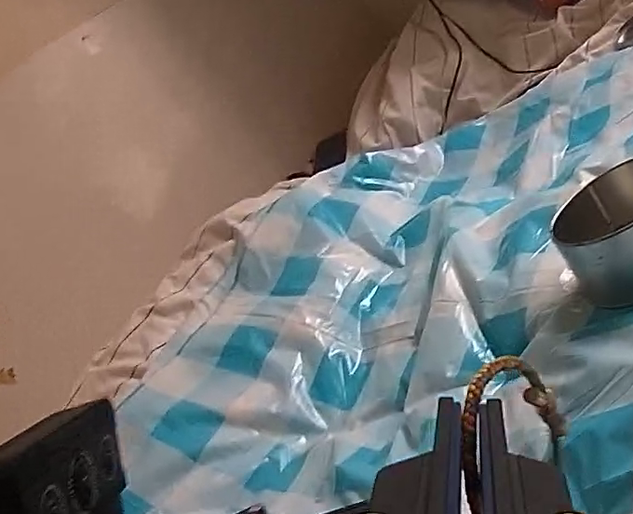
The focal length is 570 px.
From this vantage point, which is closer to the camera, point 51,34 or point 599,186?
point 599,186

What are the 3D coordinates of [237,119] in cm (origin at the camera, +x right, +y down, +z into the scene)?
(-16.1, -26.4, 109.5)

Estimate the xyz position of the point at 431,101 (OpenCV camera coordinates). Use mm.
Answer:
(180, -255, 903)

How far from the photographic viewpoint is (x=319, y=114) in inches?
46.90

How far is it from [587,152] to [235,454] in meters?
0.44

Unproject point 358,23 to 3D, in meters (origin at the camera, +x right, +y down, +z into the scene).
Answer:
(0.081, -0.573, 1.334)

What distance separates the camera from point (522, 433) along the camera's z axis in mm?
285

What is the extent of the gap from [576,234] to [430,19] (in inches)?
30.54

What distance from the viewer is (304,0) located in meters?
1.28

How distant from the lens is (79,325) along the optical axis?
2.766 feet

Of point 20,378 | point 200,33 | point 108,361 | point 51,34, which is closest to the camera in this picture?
point 108,361

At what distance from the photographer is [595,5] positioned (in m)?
0.79

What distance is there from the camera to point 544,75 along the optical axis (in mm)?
810

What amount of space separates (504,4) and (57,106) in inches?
32.55

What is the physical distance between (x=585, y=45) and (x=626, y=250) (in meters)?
0.59

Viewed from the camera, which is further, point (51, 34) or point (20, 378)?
point (51, 34)

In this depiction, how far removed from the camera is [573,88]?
0.66 metres

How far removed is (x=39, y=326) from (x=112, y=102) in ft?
1.35

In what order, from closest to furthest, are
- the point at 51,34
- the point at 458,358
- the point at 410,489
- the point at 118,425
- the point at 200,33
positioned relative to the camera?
the point at 410,489 < the point at 458,358 < the point at 118,425 < the point at 51,34 < the point at 200,33

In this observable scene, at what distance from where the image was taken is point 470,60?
0.92 metres

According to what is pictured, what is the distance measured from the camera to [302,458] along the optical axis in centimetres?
46.8

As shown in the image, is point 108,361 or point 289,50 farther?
point 289,50

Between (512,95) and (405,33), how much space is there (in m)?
0.28
